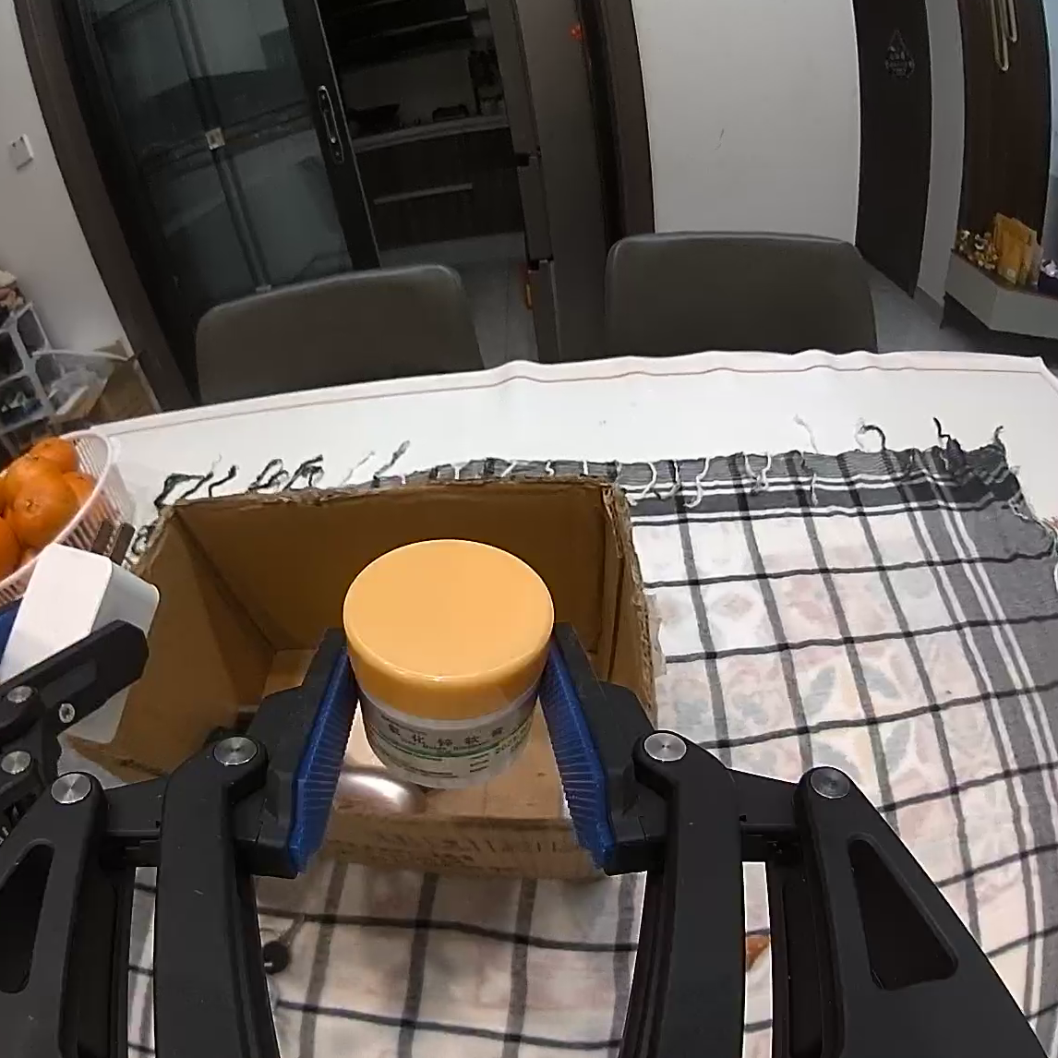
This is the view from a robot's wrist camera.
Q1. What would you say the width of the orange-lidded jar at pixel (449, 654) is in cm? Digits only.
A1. 3.6

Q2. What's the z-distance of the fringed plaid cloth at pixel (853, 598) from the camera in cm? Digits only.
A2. 31.8

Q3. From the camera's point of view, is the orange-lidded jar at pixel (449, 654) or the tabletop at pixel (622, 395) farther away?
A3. tabletop

